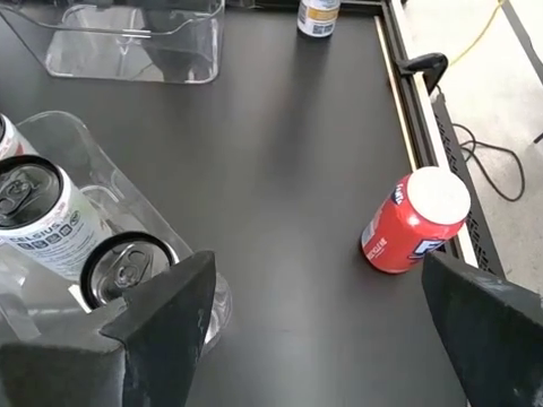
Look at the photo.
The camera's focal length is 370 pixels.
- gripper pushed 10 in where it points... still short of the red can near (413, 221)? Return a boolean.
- False
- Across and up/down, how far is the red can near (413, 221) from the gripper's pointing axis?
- 0.097 m to the right; 0.063 m down
